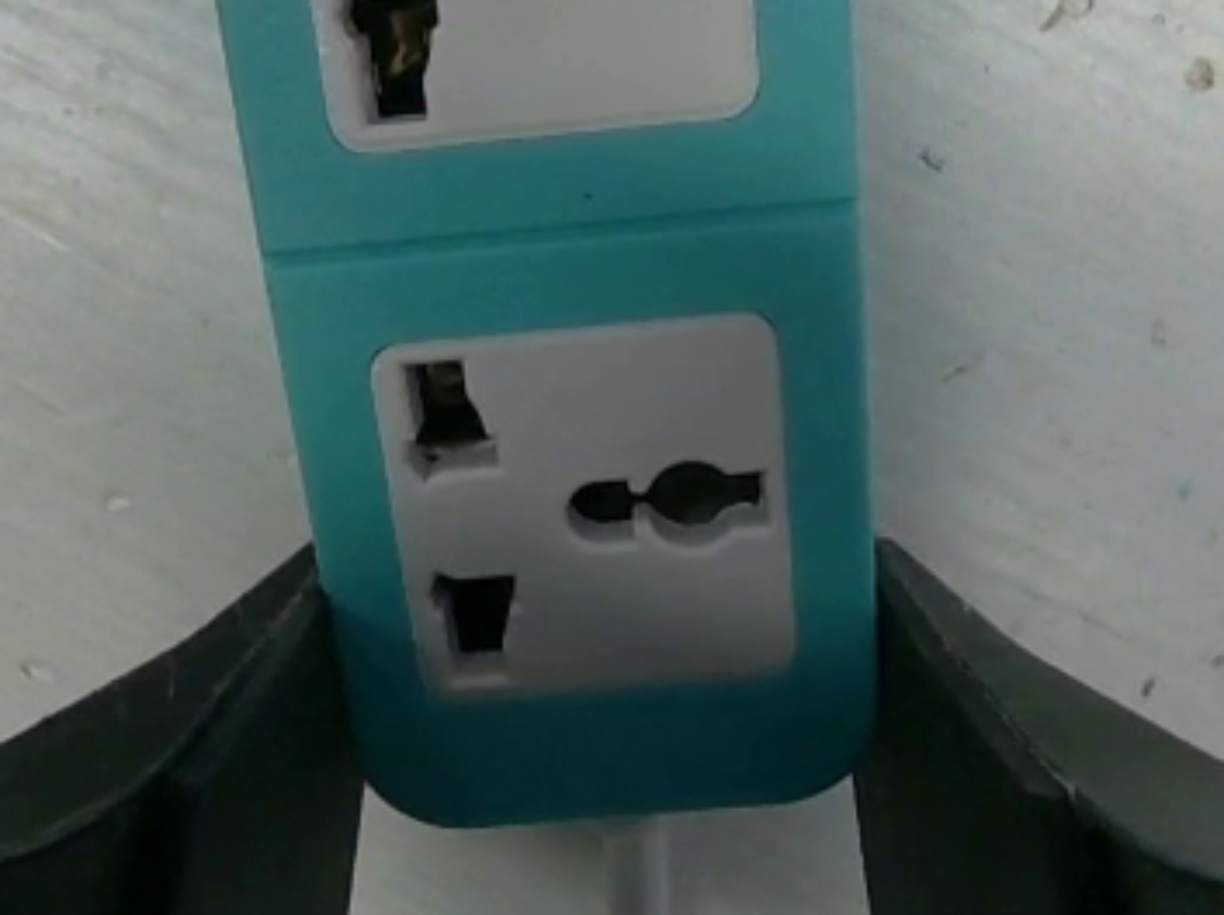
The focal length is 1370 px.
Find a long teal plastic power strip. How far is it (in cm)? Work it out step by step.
Location: (528, 143)
Endpoints: (251, 195), (857, 165)
Size in the image = sqrt((857 - 251)^2 + (195 - 165)^2) = 607 px
True size: about 4.8 cm
Depth = focal length * true size / size in the image = 1370 * 4.8 / 607 = 10.8 cm
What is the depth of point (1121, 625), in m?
0.15
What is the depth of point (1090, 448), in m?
0.15
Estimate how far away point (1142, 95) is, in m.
0.13
